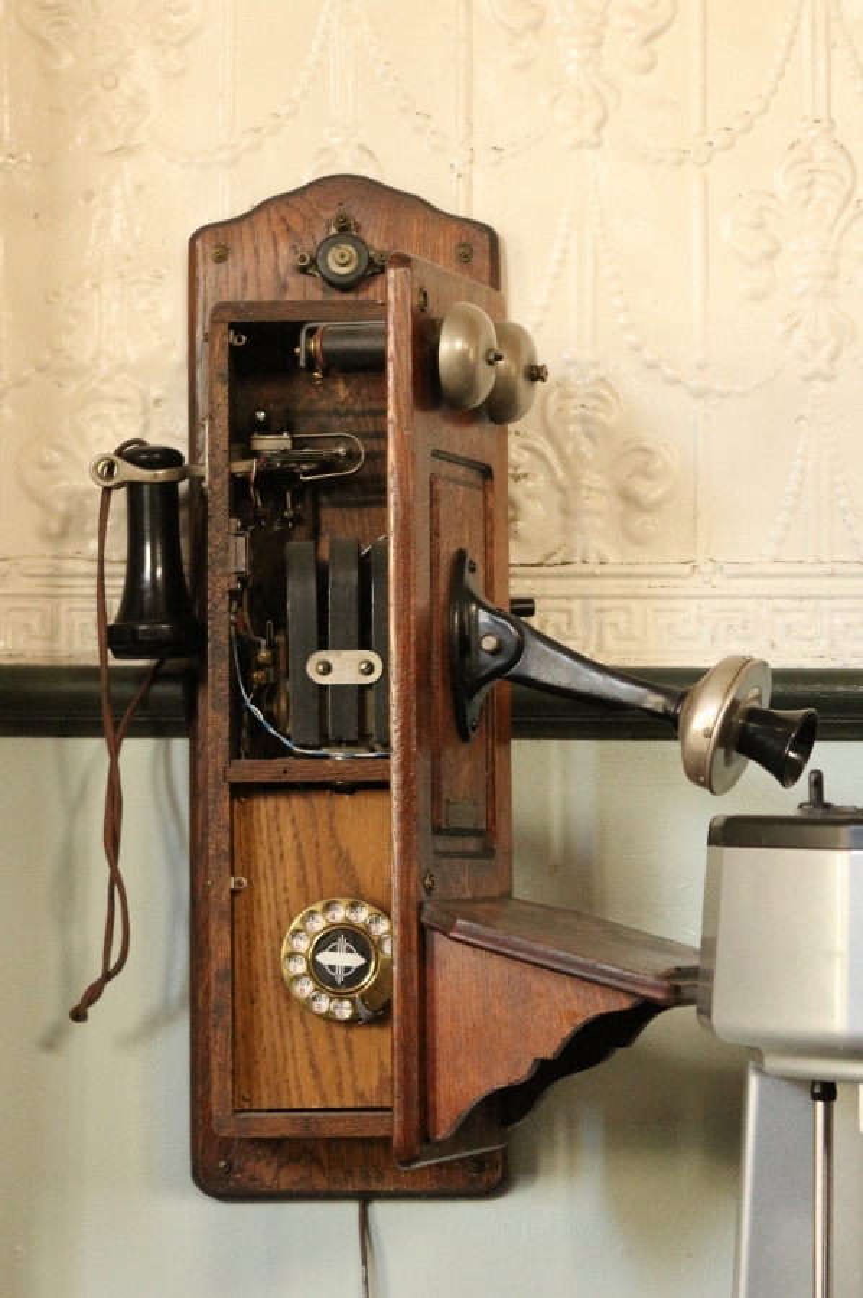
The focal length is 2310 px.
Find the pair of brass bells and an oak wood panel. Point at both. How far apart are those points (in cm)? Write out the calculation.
Pair of brass bells: at (487, 364), depth ≈ 131.7 cm
Oak wood panel: at (218, 775), depth ≈ 142.2 cm
Difference across the image ≈ 29.1 cm
Depth difference = 142.2 - 131.7 = 10.5 cm
Distance = sqrt(difference across the image^2 + depth difference^2) = sqrt(29.1^2 + 10.5^2) = 30.9 cm
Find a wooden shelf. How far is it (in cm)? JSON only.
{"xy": [572, 946], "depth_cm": 127.5}
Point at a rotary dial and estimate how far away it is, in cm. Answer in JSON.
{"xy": [339, 959], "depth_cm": 142.4}
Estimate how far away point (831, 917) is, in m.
1.18
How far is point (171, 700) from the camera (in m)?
1.53
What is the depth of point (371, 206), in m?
1.55
